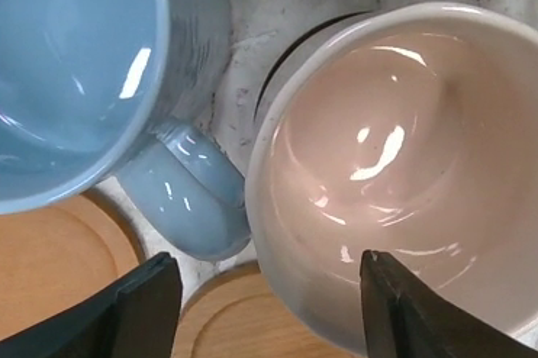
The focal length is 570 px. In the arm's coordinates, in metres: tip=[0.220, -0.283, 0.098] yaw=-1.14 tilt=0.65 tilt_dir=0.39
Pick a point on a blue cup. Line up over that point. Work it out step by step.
Blue cup: at (28, 7)
Spot straight below the gripper: (269, 263)
Gap right in the image: about -0.082 m
Gap up in the image: about 0.070 m
Image right, in the arm's axes = (cos(yaw), sin(yaw)) = (cos(-1.14), sin(-1.14)) = (0.418, -0.909)
Image up, in the arm's axes = (-sin(yaw), cos(yaw)) = (0.909, 0.418)
Move = gap right * image right + gap up * image up = -0.082 * (0.418, -0.909) + 0.070 * (0.909, 0.418) = (0.029, 0.104) m
Goal = tip + move = (0.220, -0.283) + (0.029, 0.104) = (0.249, -0.179) m
Distance to move = sqrt(0.029^2 + 0.104^2) = 0.108 m
Lined up before the move (within 0.02 m)? 0.108 >= 0.02, so no
